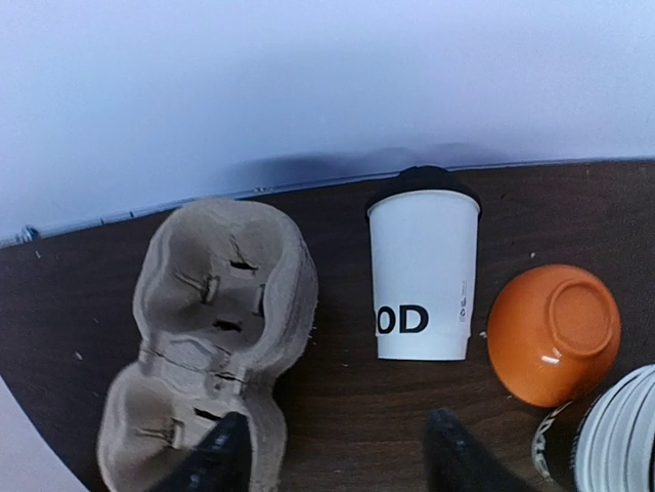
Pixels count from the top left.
<question>To get farther from the white takeout cup, which way should the gripper slide sideways in the camera's view, left or right?</question>
<answer>Left.</answer>
<question>If something struck the upturned orange bowl at (554, 330) on its right as seen in the photo, would the upturned orange bowl at (554, 330) move toward the edge or the middle of the frame?</question>
<answer>The middle.</answer>
<question>Would the upturned orange bowl at (554, 330) get closer to the centre if the camera's view shifted right?</question>
<answer>Yes.</answer>
